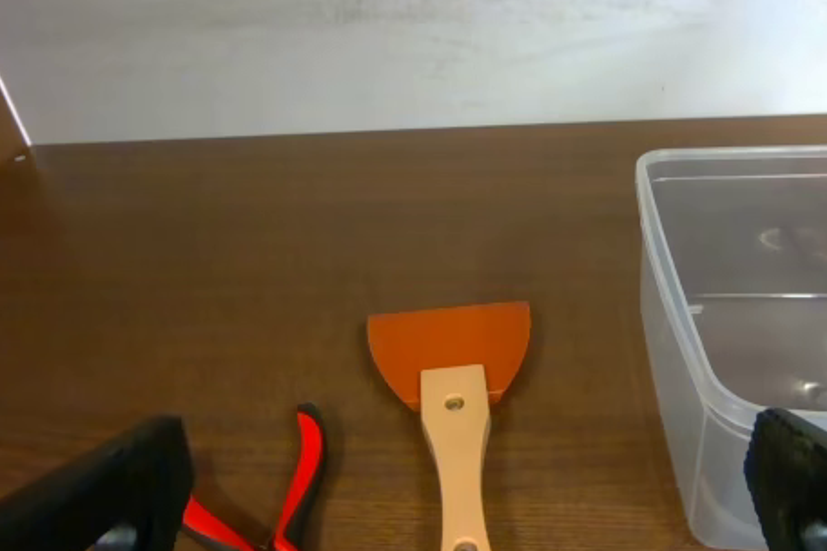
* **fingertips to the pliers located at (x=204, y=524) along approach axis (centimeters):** 10
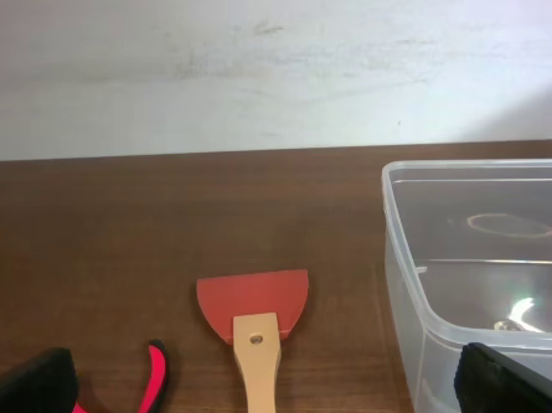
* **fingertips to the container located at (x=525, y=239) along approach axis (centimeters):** 23
